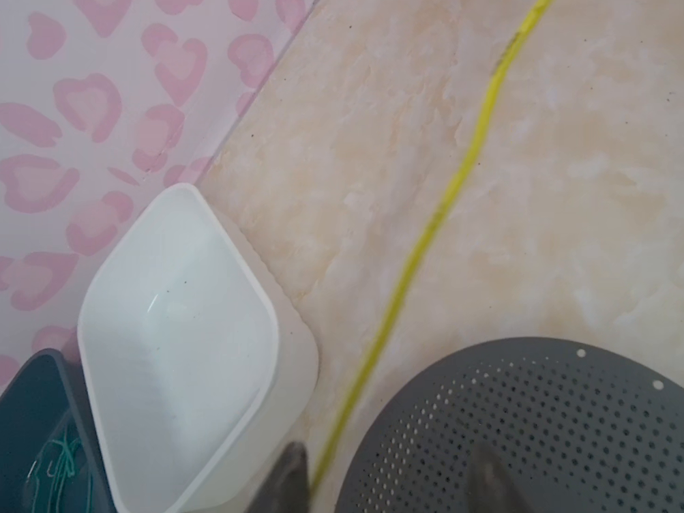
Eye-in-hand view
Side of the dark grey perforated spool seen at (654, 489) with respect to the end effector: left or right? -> Right.
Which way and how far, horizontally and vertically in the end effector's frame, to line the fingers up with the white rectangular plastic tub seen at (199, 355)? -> Left by 6.4 in, down by 8.2 in.
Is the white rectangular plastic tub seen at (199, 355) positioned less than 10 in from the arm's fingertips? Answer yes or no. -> No.
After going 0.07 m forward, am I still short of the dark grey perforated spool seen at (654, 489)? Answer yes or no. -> No.
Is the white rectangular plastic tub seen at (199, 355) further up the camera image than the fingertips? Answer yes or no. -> Yes.
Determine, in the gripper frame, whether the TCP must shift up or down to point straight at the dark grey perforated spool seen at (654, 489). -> Down.
